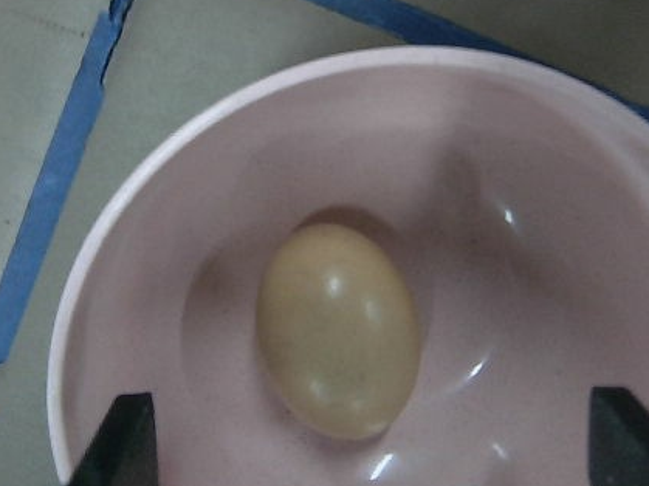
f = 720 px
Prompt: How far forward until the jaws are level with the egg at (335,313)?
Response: 2.3 cm

